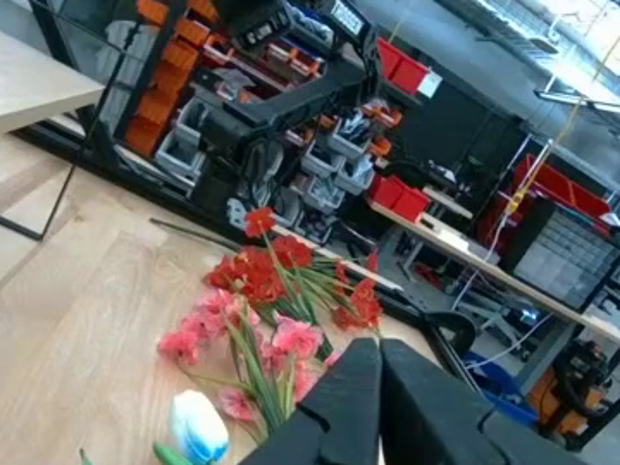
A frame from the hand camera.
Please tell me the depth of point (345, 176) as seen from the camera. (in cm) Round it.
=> The depth is 237 centimetres.
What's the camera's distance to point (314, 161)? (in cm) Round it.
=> Around 234 centimetres.
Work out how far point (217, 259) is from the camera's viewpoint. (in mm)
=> That's 656 millimetres.
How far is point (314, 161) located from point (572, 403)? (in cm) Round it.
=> Straight line: 166 centimetres.
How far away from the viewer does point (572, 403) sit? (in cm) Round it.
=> The camera is 254 centimetres from point (572, 403).
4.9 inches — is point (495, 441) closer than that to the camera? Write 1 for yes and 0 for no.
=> 1
